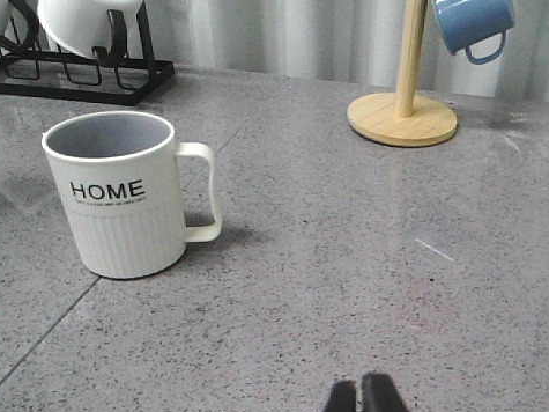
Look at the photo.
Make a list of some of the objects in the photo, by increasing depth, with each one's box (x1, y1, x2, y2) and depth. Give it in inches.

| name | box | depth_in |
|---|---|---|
| white mug | [42, 111, 222, 279] | 14.3 |
| wooden mug stand | [348, 0, 458, 147] | 25.6 |

